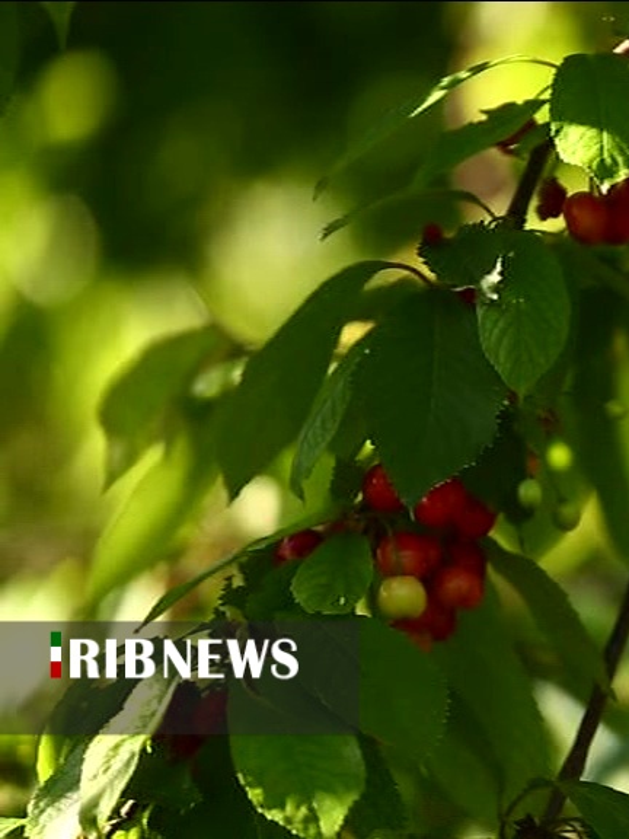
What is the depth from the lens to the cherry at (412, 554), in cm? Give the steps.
Edges: (375, 554), (441, 554)
Actual span across the view ≈ 2.3 cm
Span in the image = 441 - 375 = 66 px
Focal length ≈ 9330 px
Depth = focal length · actual span / span in the image = 9330 · 2.3 / 66 = 325.1 cm
